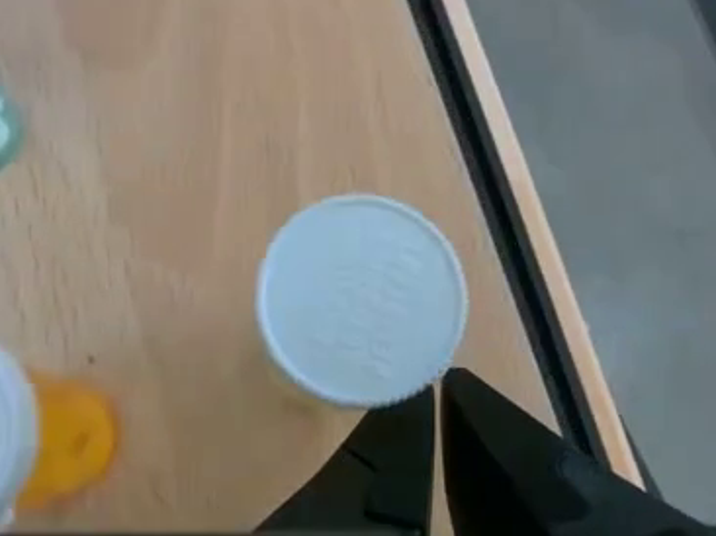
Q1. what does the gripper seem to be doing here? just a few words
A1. reaching for a white-lidded container

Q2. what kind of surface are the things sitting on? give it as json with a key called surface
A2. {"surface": "light wood tabletop"}

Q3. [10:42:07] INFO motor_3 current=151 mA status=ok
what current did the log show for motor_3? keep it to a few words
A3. 151 mA

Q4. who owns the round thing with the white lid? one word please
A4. unknown

